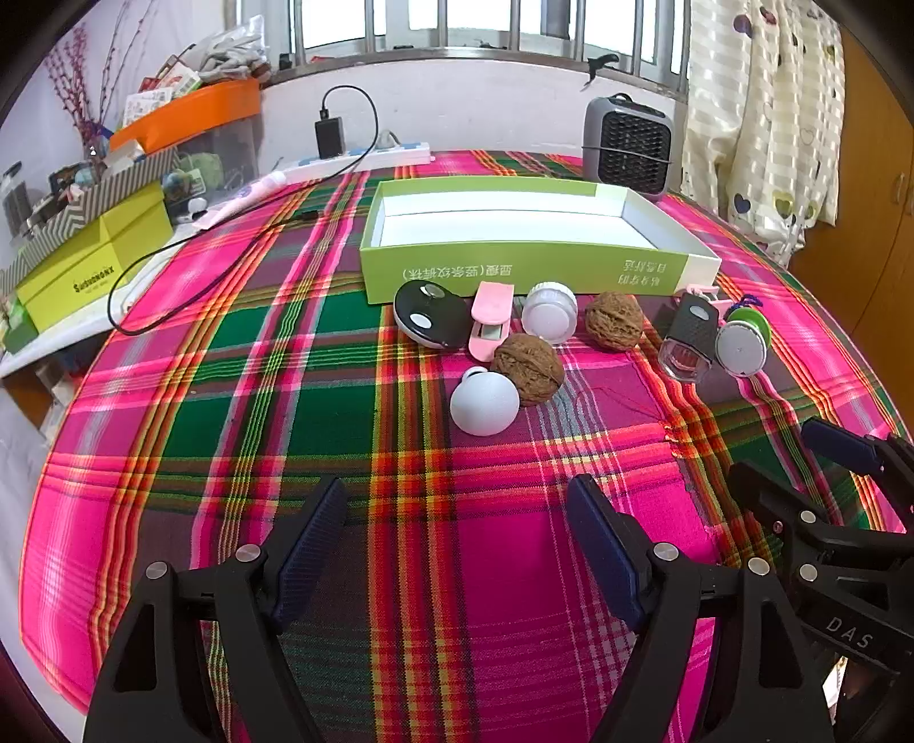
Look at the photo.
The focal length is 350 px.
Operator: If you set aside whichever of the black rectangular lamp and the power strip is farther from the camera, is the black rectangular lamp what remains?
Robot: Yes.
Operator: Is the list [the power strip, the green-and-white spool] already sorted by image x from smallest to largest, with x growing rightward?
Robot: Yes.
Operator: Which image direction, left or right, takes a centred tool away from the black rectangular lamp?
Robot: Left.
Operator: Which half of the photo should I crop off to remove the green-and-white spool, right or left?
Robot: Right.
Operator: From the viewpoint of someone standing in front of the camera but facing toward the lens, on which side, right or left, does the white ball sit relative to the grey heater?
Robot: Right.
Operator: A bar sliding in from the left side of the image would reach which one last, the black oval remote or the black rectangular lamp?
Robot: The black rectangular lamp.
